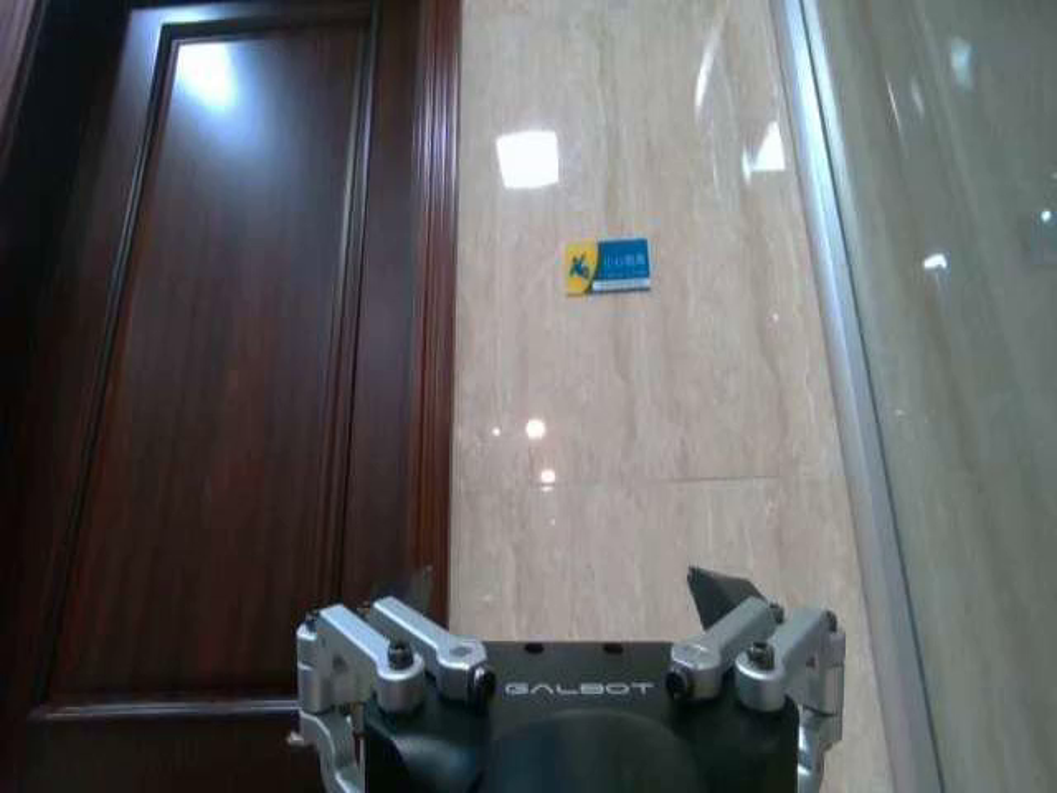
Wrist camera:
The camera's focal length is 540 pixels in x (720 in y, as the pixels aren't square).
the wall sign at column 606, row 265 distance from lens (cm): 76.2
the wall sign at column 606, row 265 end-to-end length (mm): 117
